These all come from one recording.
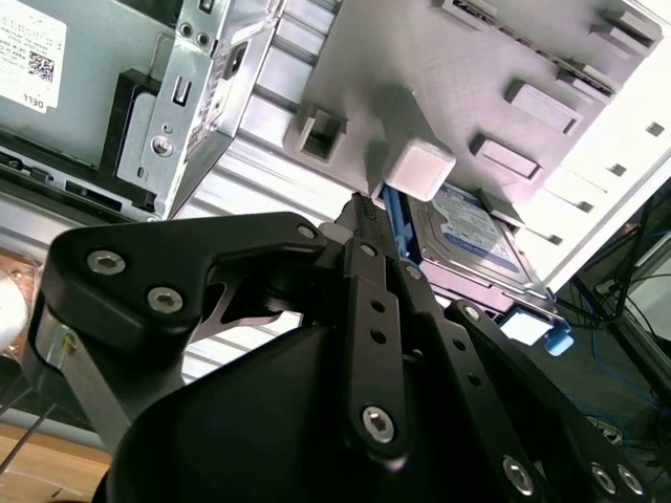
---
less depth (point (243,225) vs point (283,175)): Point (243,225)
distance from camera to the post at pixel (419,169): 21.0 cm
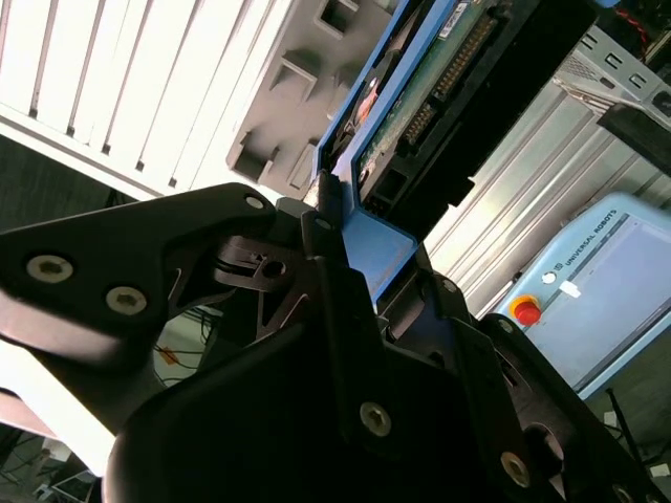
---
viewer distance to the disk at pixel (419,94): 12.6 cm
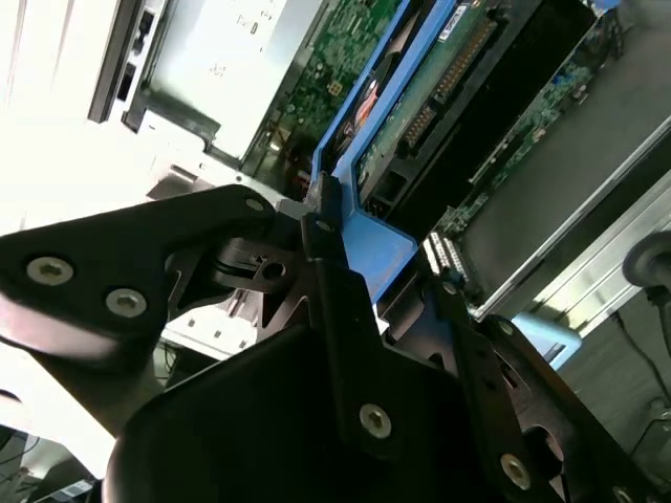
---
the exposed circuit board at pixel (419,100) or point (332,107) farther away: Point (332,107)
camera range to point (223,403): 6.3 cm
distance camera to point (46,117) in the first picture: 18.7 cm
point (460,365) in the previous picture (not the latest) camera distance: 9.1 cm
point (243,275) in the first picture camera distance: 10.0 cm
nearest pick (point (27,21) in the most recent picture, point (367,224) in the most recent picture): Point (367,224) in the most recent picture
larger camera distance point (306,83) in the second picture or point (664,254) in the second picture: Point (664,254) in the second picture
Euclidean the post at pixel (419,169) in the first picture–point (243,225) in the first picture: 12.9 cm
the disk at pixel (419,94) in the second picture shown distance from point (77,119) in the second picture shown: 45.3 cm
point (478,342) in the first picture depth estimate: 11.1 cm
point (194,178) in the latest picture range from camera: 43.3 cm
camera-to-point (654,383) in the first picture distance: 96.6 cm
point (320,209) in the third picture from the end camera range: 38.6 cm
